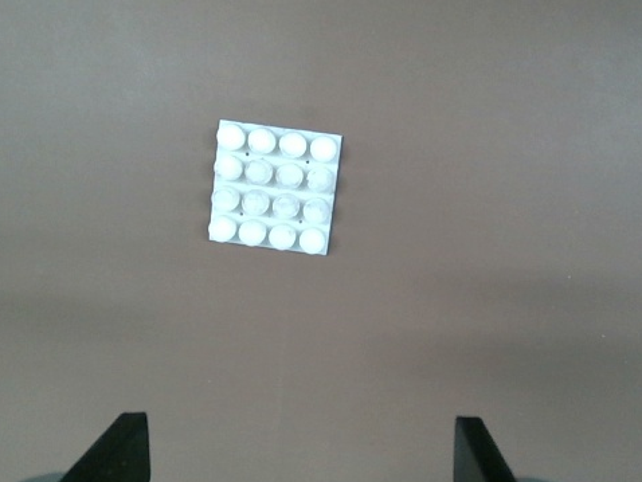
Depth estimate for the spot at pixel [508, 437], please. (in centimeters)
59.1cm
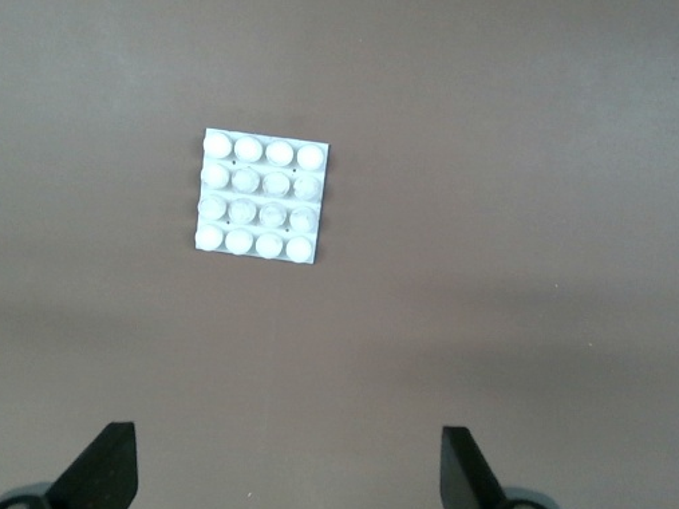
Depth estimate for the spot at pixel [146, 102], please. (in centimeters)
53.2cm
